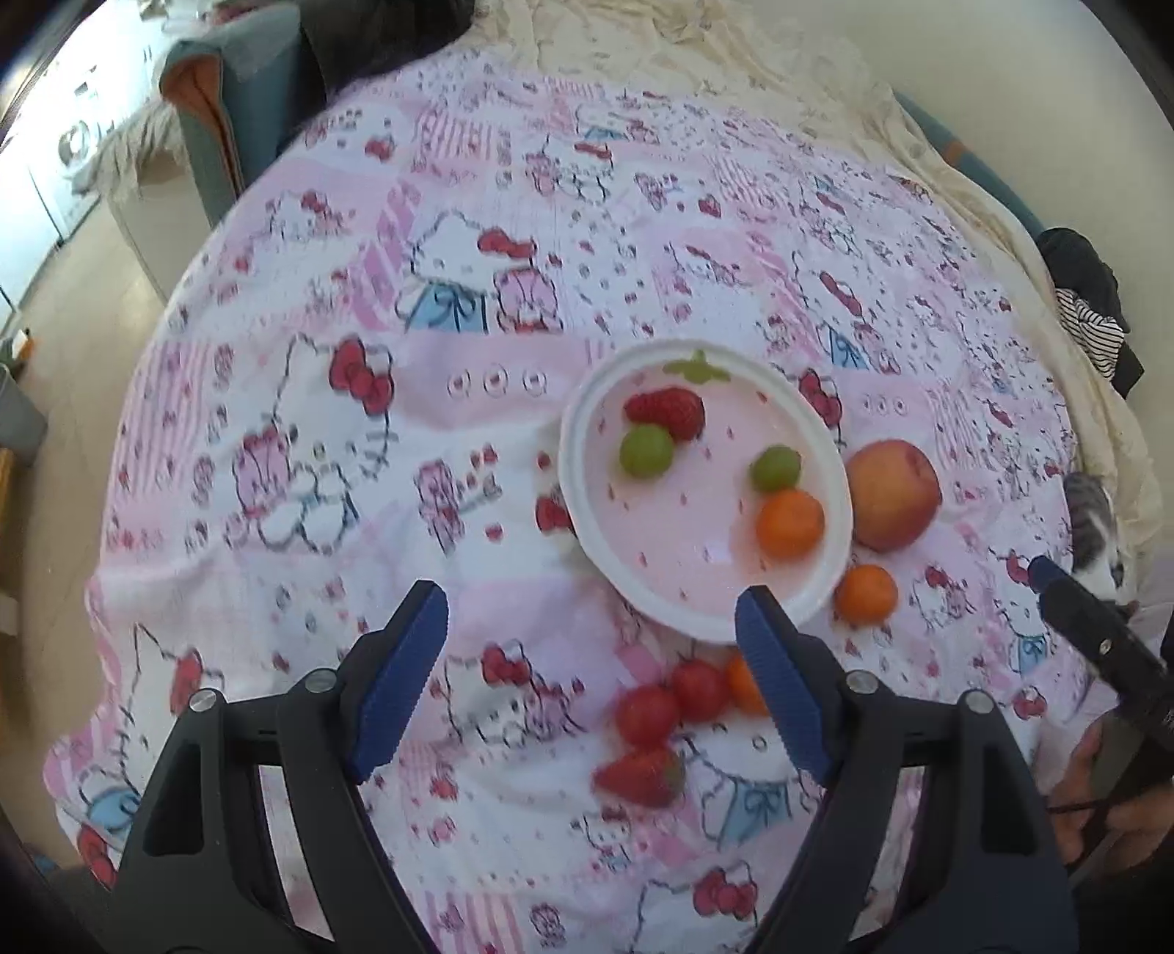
### To put the orange fruit at pixel (789,528) at the image centre by turning the camera, should the camera turn right or left?
right

### Dragging the orange fruit at pixel (789,528) to the right in the image: toward the centre or away from the centre?
away from the centre

